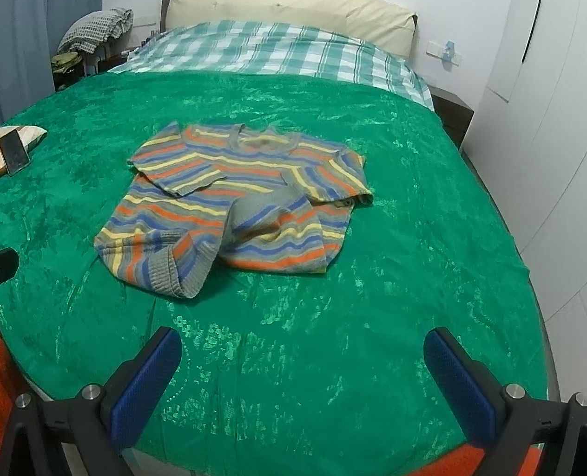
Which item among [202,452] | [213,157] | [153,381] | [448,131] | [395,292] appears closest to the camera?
[153,381]

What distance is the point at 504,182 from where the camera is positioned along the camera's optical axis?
51.67 inches

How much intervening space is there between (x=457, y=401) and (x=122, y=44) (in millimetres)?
2746

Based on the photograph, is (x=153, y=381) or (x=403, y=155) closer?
(x=153, y=381)

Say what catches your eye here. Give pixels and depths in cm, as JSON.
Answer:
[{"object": "checked sheet", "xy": [279, 51], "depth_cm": 125.5}]

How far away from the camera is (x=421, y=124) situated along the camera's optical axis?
0.804 m

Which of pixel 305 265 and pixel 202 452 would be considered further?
pixel 305 265

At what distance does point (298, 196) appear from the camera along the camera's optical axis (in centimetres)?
43.4

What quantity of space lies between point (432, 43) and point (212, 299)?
2.068m

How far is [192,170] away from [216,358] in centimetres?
33.3

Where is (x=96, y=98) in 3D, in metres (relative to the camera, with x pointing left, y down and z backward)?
(0.727, -0.521, -0.776)

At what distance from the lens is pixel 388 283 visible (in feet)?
1.165

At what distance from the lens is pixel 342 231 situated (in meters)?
0.409

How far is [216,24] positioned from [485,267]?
1.862 meters

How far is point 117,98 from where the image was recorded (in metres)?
0.765

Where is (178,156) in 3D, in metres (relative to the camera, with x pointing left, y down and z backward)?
(0.216, -0.155, -0.495)

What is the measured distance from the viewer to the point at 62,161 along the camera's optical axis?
472 mm

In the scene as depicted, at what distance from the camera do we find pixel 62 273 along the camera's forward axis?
29.7 cm
